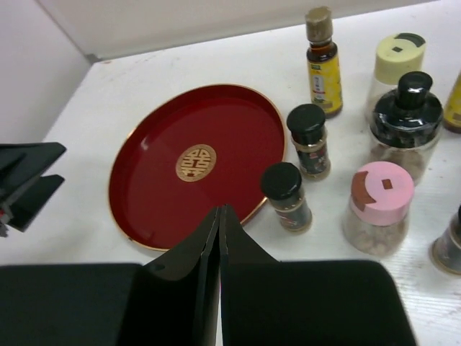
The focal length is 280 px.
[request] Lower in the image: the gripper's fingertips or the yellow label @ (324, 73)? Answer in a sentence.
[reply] In the image, the gripper's fingertips appear lower than the yellow label @ (324, 73).
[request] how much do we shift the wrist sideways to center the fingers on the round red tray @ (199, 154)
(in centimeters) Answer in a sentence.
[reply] The sideways correction needed to align the end effector with the round red tray @ (199, 154) is 4.7 centimetres to the left.
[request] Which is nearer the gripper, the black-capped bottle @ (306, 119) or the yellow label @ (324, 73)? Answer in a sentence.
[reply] Given the yellow label @ (324, 73) and the black-capped bottle @ (306, 119), the closer one to the gripper is the black-capped bottle.
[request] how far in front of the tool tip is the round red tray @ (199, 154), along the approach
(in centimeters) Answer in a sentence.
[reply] Projected onto the approach axis, the distance from the fingertips to the round red tray @ (199, 154) comes to 24.3 centimetres.
